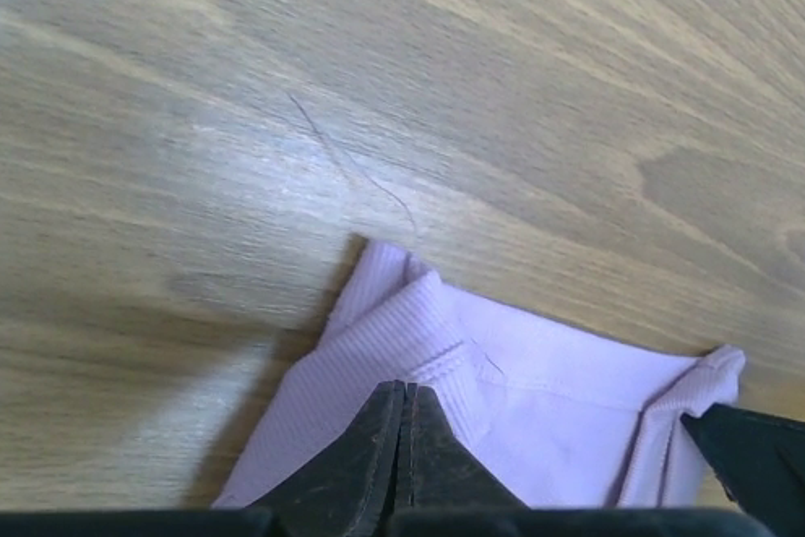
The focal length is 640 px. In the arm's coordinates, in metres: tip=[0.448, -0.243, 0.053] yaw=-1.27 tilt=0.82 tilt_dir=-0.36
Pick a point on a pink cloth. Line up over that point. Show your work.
Pink cloth: pixel (568, 411)
Spot straight below the gripper: (372, 375)
Error right in the picture ≈ 0.085 m
Error up in the picture ≈ -0.035 m
Picture right, in the arm's axes = (cos(yaw), sin(yaw)) = (cos(-1.27), sin(-1.27)) = (0.296, -0.955)
Picture up, in the arm's axes = (-sin(yaw), cos(yaw)) = (0.955, 0.296)
Move = error right * picture right + error up * picture up = 0.085 * (0.296, -0.955) + (-0.035) * (0.955, 0.296) = (-0.008, -0.092) m
New position = tip + move = (0.448, -0.243) + (-0.008, -0.092) = (0.440, -0.335) m
Length of the move = sqrt((-0.008)^2 + (-0.092)^2) = 0.092 m
Lined up to begin with (within 0.02 m)? 0.092 >= 0.02, so no
